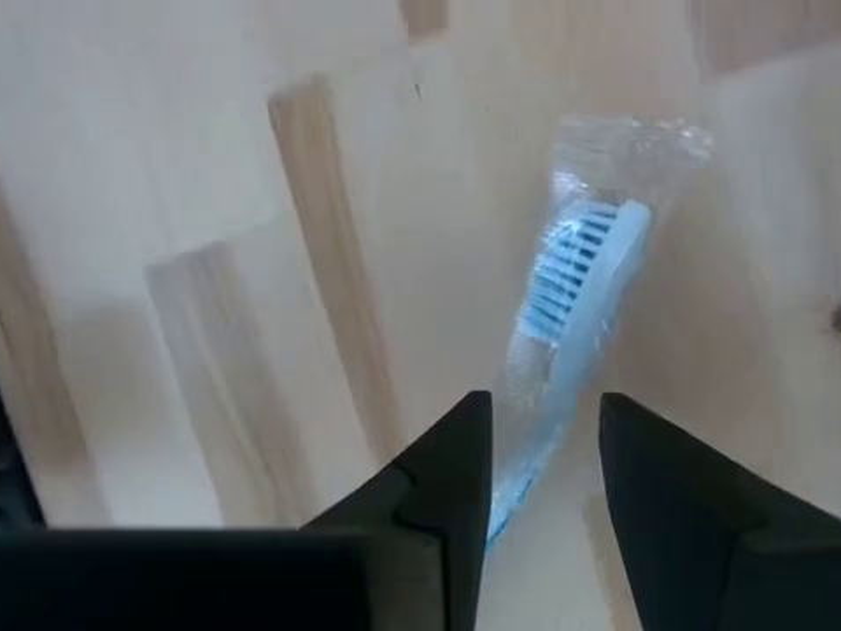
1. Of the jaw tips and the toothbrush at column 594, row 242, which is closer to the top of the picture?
the toothbrush at column 594, row 242
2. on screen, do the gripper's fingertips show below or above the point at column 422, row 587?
above
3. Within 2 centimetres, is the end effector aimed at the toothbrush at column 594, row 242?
no
